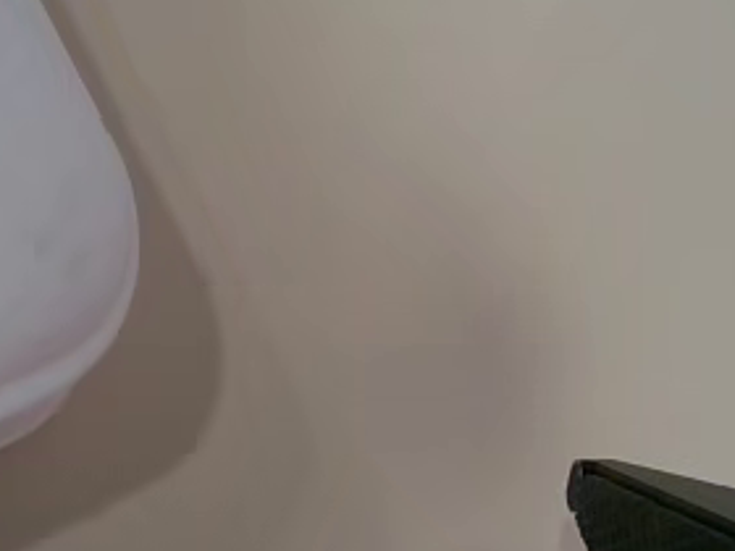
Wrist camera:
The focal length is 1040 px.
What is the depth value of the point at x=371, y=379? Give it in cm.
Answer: Roughly 12.4 centimetres.
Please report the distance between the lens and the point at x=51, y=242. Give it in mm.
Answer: Roughly 88 millimetres.
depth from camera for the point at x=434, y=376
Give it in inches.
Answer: Roughly 5.0 inches.
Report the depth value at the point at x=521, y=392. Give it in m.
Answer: Roughly 0.129 metres.
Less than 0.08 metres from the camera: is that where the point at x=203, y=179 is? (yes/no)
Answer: No.
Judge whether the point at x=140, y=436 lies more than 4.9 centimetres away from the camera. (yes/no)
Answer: Yes.
